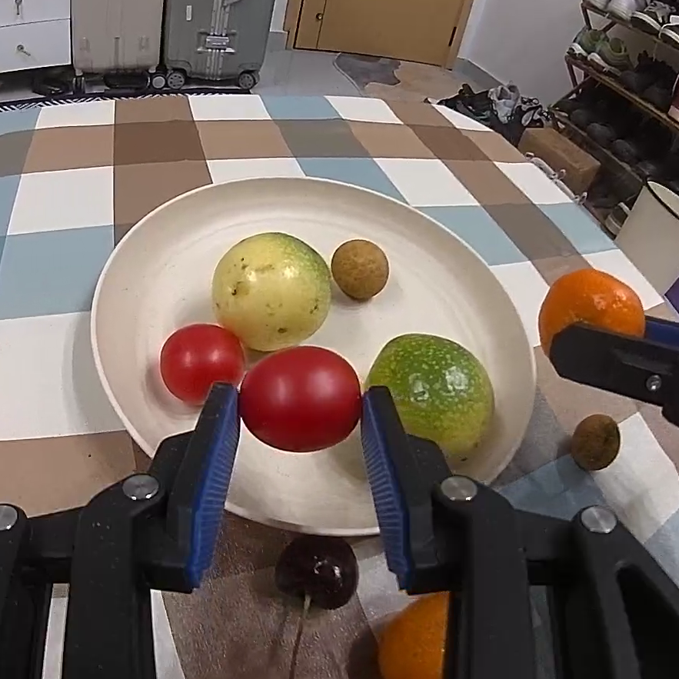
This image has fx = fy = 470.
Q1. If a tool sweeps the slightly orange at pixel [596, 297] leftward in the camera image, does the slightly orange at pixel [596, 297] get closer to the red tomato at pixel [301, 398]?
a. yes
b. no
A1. a

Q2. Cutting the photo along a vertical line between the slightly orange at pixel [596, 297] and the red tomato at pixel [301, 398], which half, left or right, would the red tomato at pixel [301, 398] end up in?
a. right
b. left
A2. b

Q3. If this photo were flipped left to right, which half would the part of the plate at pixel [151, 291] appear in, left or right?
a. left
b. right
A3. b

